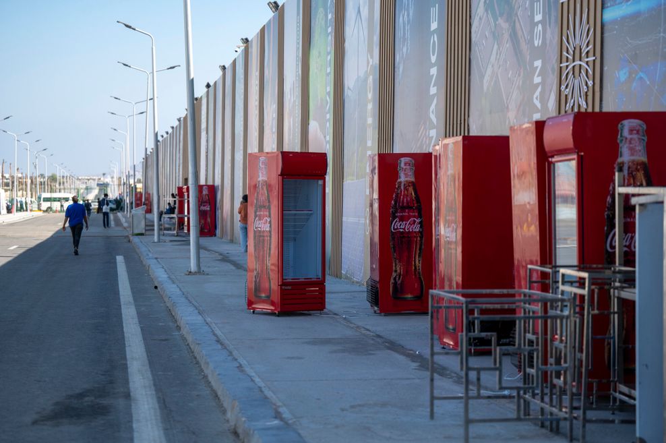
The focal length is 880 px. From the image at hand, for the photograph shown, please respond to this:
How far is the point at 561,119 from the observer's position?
679 cm

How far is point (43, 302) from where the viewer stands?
50.5ft

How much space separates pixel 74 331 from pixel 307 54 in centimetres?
1550

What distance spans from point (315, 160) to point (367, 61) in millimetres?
6771

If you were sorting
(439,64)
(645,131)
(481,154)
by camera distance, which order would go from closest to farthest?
(645,131) → (481,154) → (439,64)

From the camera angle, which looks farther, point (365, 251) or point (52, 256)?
point (52, 256)

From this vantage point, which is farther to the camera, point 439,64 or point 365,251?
point 365,251

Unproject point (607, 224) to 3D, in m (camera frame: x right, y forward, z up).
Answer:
(2.05, 6.60, -0.02)

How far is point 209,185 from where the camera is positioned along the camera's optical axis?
4453 cm

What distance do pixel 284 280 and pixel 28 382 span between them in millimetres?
5268

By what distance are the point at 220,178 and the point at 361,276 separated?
28322 mm

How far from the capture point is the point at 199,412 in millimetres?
7184

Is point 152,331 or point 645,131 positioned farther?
point 152,331

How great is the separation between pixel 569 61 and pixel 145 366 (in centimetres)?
579

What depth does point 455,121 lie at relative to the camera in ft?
46.2

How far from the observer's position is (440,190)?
1012 cm

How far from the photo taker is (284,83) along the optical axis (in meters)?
29.8

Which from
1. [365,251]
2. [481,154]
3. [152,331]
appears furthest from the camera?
[365,251]

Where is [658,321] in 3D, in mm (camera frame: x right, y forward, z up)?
(1908, 5180, -588)

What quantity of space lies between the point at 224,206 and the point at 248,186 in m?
29.4

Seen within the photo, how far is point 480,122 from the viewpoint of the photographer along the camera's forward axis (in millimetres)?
13039

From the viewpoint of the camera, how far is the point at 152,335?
458 inches

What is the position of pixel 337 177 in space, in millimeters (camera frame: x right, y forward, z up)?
(106, 21406, 1060)
